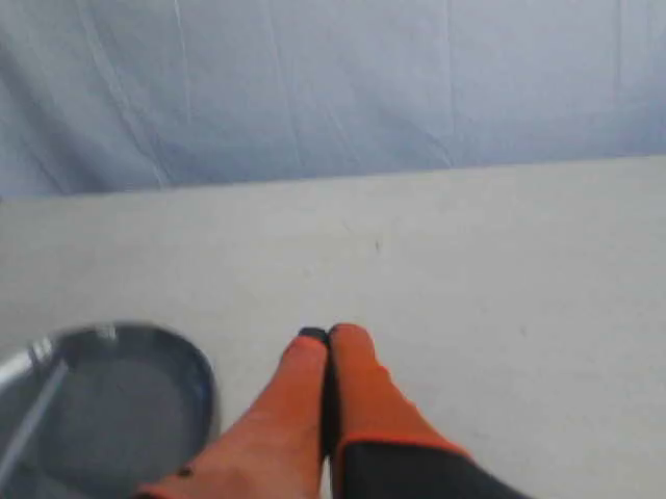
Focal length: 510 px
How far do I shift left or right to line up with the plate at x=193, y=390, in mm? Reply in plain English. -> Centering the tool tip on the plate at x=193, y=390 calls for a sideways translation of 102 millimetres to the left.
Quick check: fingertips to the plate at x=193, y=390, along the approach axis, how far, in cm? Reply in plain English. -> Only counting the approach direction, the plate at x=193, y=390 is forward of the fingertip plane by 22.4 centimetres.
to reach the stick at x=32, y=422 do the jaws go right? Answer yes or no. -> no
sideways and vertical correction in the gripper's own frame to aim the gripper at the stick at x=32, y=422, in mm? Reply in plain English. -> To center the stick at x=32, y=422 on the tool axis, the gripper moves 224 millimetres to the left and 204 millimetres down.
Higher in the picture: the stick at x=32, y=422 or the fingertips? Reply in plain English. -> The fingertips are higher in the picture.
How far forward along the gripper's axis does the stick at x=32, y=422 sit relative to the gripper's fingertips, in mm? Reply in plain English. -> To be level with the stick at x=32, y=422, the gripper must still advance 218 millimetres.
